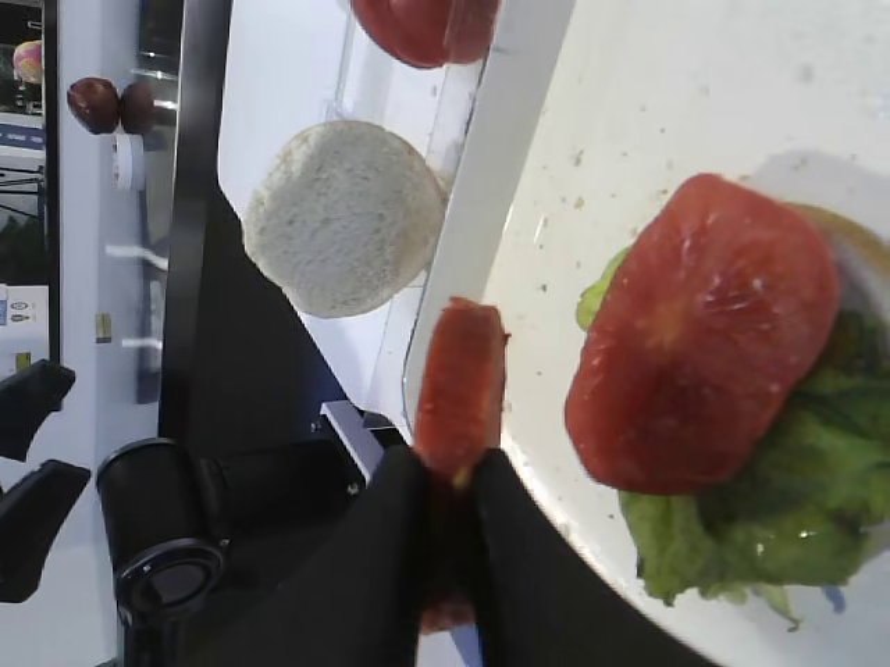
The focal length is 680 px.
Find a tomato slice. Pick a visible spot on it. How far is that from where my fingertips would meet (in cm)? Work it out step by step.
Where the fingertips would meet: pixel (447, 500), depth ≈ 11.9 cm
Tomato slice: pixel (715, 318), depth ≈ 15.5 cm
Forward = object depth - fingertip depth = 15.5 - 11.9 = 3.6 cm
Right of the fingertips ≈ 6.1 cm
Down from the fingertips ≈ -3.2 cm
Straight-line distance = sqrt(forward^2 + right^2 + down^2) = sqrt(3.6^2 + 6.1^2 + (-3.2)^2) = 7.8 cm
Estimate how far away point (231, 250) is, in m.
0.79
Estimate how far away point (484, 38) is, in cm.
25.1
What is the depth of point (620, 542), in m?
0.23
